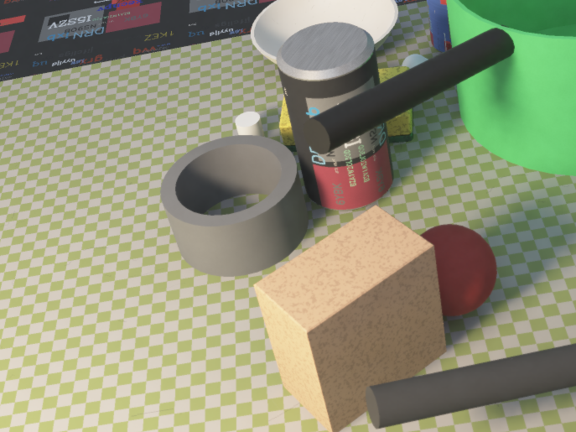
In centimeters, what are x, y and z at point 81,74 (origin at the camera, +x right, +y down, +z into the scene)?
(-19.3, -13.3, 91.9)

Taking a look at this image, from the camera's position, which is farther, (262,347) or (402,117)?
(402,117)

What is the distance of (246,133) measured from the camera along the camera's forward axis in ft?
2.548

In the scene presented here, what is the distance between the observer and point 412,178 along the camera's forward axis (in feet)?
2.368

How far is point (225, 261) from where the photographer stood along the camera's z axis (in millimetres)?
670

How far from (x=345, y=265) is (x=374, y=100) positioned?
0.332 ft

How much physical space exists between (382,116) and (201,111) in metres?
0.296

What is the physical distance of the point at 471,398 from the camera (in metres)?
0.497

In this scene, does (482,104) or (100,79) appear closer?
(482,104)

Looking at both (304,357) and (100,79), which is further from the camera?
(100,79)

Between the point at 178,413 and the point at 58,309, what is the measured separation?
14.0cm

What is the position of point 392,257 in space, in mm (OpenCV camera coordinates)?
(57, 22, 535)

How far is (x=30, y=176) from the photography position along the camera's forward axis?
81.2cm

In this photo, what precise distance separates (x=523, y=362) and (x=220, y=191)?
303 mm

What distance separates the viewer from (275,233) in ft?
2.185

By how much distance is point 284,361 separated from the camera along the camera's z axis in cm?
56.8

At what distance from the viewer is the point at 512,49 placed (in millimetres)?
640
